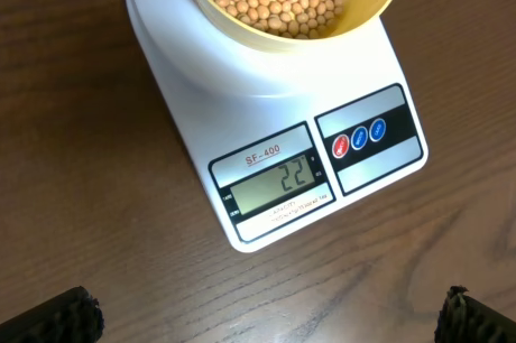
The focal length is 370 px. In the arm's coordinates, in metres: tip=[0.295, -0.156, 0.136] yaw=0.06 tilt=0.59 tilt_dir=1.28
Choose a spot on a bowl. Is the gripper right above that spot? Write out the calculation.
Bowl: at (366, 8)
Spot straight below the gripper: (222, 258)
Error right in the picture: about 0.061 m
Error up in the picture: about 0.132 m
Picture right, in the arm's axes = (cos(yaw), sin(yaw)) = (cos(0.06), sin(0.06)) = (0.998, 0.060)
Picture up, in the arm's axes = (-sin(yaw), cos(yaw)) = (-0.060, 0.998)
Move = error right * picture right + error up * picture up = 0.061 * (0.998, 0.060) + 0.132 * (-0.060, 0.998) = (0.053, 0.135) m
Target = tip + move = (0.295, -0.156) + (0.053, 0.135) = (0.348, -0.021) m
Distance to move = sqrt(0.053^2 + 0.135^2) = 0.145 m
Lined up (within 0.02 m)? 0.145 >= 0.02, so no
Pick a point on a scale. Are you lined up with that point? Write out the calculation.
Scale: at (298, 123)
Spot straight below the gripper: (222, 258)
Error right in the picture: about 0.043 m
Error up in the picture: about 0.086 m
Picture right, in the arm's axes = (cos(yaw), sin(yaw)) = (cos(0.06), sin(0.06)) = (0.998, 0.060)
Picture up, in the arm's axes = (-sin(yaw), cos(yaw)) = (-0.060, 0.998)
Move = error right * picture right + error up * picture up = 0.043 * (0.998, 0.060) + 0.086 * (-0.060, 0.998) = (0.038, 0.088) m
Target = tip + move = (0.295, -0.156) + (0.038, 0.088) = (0.333, -0.068) m
Distance to move = sqrt(0.038^2 + 0.088^2) = 0.096 m
Lined up (within 0.02 m)? 0.096 >= 0.02, so no
